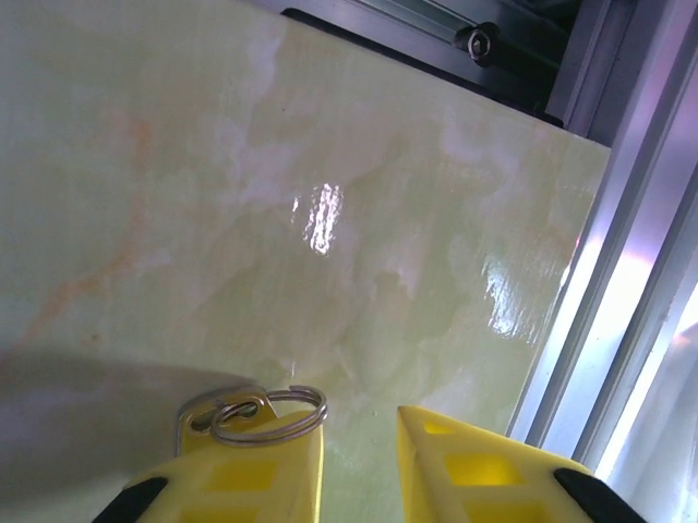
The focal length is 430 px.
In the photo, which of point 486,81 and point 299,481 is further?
point 486,81

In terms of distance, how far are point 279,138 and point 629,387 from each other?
157mm

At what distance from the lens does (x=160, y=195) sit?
0.071 m

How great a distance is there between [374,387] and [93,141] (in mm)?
78

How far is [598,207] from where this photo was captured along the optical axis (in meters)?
0.120

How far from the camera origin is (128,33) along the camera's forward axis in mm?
62

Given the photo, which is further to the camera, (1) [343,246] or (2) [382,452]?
(2) [382,452]

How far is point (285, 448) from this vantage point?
73 mm

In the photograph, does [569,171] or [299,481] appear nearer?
[299,481]

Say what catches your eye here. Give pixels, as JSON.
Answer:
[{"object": "key ring", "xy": [268, 412]}]

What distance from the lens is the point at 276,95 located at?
0.242ft

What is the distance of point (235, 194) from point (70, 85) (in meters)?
0.028

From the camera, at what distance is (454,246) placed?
101mm

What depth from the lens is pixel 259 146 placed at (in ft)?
0.247

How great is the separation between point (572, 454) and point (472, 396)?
0.068 metres

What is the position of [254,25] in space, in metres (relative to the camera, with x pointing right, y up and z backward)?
(-0.016, 0.039, -0.069)

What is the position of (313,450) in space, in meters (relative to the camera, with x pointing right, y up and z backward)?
(-0.007, -0.035, -0.079)

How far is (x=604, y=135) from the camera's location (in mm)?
119
